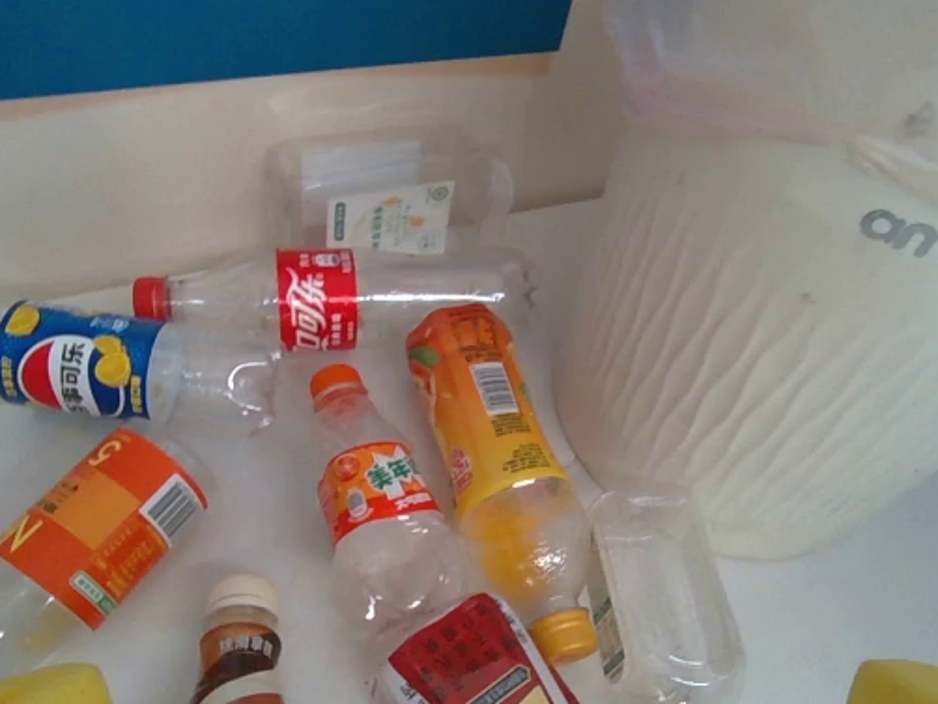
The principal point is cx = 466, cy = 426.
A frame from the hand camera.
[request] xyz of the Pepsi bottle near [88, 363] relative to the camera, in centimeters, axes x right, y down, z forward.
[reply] -19.1, -3.2, 37.0
